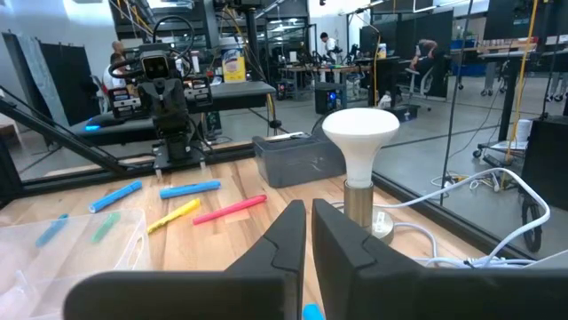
Looking down from my wrist, is the pink marker off to my left? yes
please estimate depth for the pink marker 518 millimeters
side-to-side offset of the lamp from fingertips 81 millimeters to the right
How far does the arm still need to advance before the fingertips are even with the lamp? 232 millimeters
